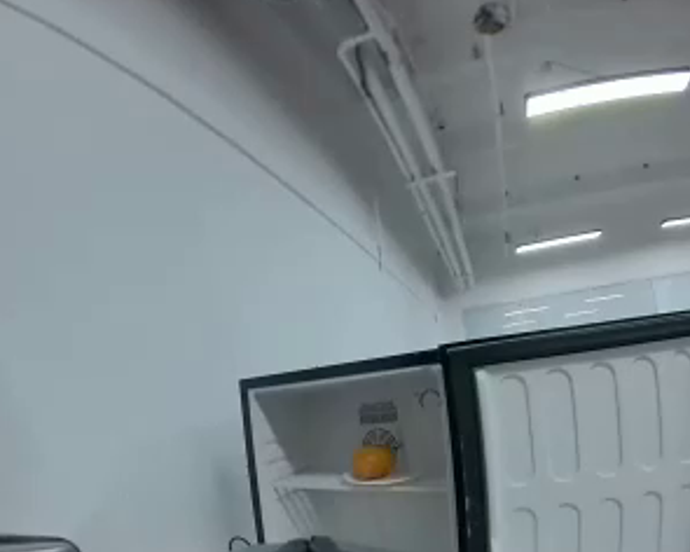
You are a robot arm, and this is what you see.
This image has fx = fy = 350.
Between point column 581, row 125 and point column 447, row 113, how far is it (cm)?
~126.4 cm

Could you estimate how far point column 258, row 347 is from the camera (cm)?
~105.4 cm

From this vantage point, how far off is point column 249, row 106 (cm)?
~140.4 cm

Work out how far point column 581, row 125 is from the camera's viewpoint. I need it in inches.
~115.4 in

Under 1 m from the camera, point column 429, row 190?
No

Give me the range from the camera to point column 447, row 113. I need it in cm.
~291.1 cm

